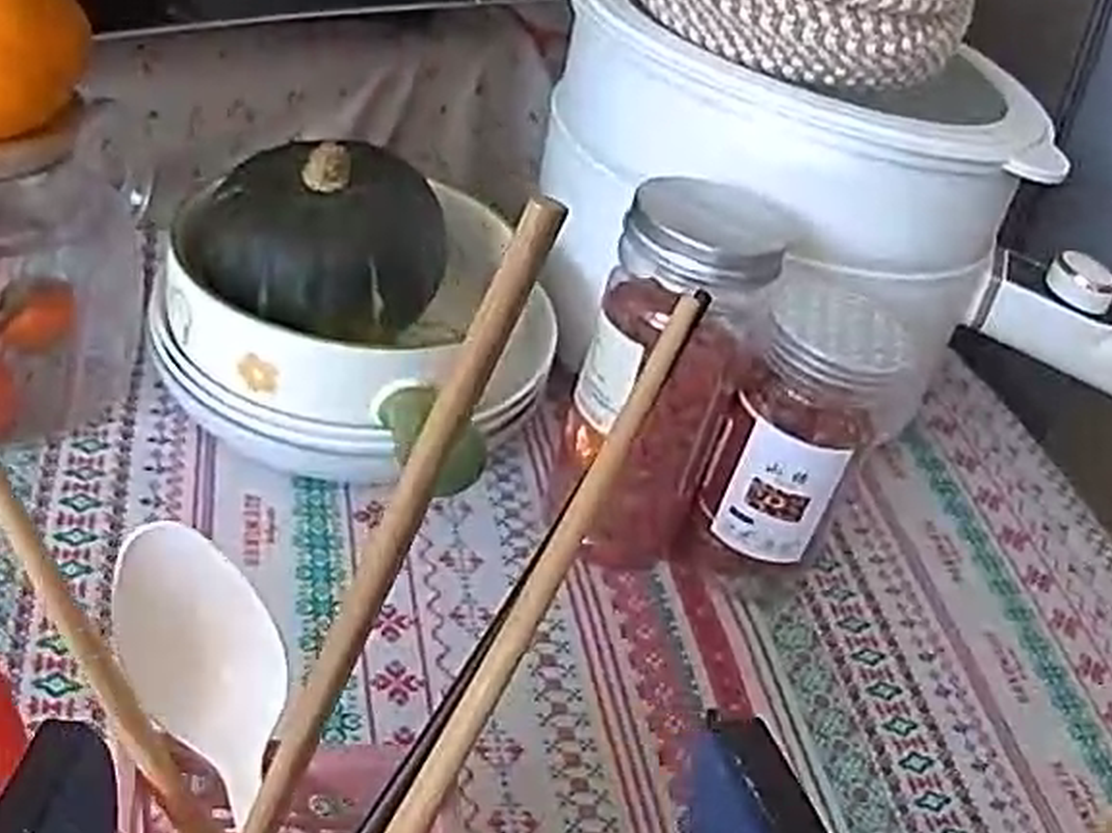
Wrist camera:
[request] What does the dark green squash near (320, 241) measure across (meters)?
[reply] The dark green squash near (320, 241): about 0.104 m.
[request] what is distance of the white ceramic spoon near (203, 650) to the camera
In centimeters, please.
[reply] That's 24.8 cm.
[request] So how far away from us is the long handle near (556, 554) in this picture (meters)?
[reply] Around 0.244 m.
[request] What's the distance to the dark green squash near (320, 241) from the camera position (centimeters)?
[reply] 44.6 cm, roughly.
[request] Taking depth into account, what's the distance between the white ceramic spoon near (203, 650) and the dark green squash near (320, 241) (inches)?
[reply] 9.1 in or so.
